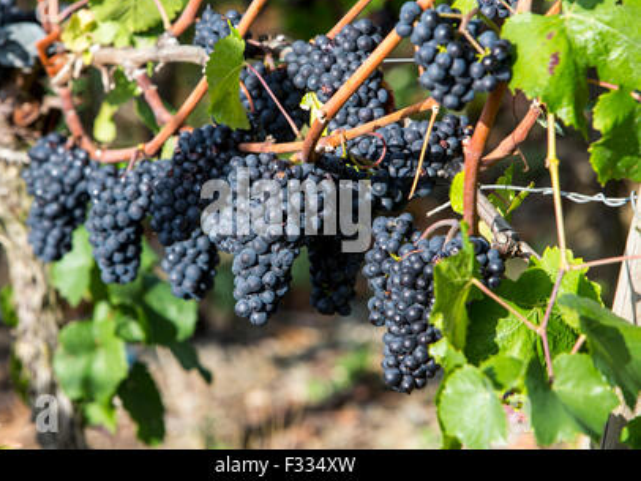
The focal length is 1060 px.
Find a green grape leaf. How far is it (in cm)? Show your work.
Position in the image: (529, 306)
Endpoints: (466, 355), (584, 272)
Span in pixels = sqrt((584 - 466)^2 + (355 - 272)^2) = 144 px
Physical span ≈ 11.6 cm
Distance from the camera = focal length * physical span / span in pixels = 1060 * 11.6 / 144 = 85.4 cm
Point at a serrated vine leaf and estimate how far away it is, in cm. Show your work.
Position in the image: (453, 294)
Endpoints: (452, 346), (464, 234)
Span in pixels = sqrt((464 - 452)^2 + (346 - 234)^2) = 113 px
Physical span ≈ 8.4 cm
Distance from the camera = focal length * physical span / span in pixels = 1060 * 8.4 / 113 = 78.8 cm
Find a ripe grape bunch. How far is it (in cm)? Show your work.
Position in the image: (412, 294)
Endpoints: (398, 390), (412, 218)
Span in pixels = sqrt((412 - 398)^2 + (390 - 218)^2) = 173 px
Physical span ≈ 14.1 cm
Distance from the camera = focal length * physical span / span in pixels = 1060 * 14.1 / 173 = 86.4 cm
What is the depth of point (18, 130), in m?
1.287
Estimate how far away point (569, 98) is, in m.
0.785
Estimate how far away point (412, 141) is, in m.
0.894
